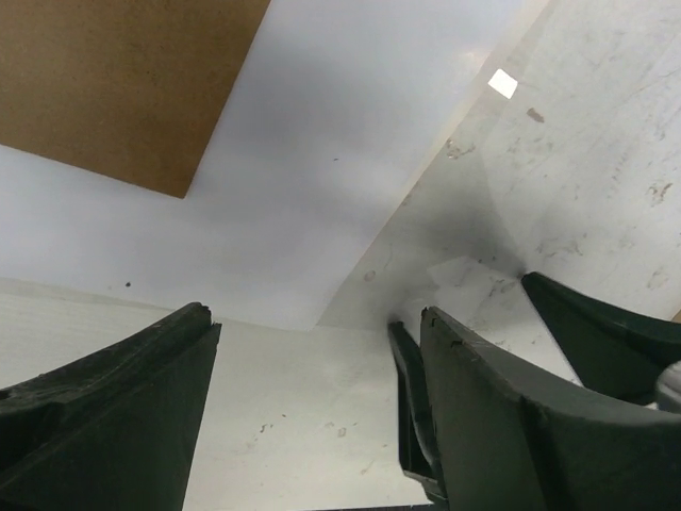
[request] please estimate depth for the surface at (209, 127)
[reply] 16.9cm
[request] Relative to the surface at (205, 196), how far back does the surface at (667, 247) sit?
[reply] 13.4cm
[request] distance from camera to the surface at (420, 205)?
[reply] 22.6cm
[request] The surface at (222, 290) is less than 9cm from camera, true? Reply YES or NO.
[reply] NO
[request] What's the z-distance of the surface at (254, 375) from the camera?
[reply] 26.1cm
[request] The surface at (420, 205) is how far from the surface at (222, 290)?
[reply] 10.3cm
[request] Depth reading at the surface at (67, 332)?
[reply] 20.3cm
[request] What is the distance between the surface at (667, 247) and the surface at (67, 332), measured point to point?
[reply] 37.0cm
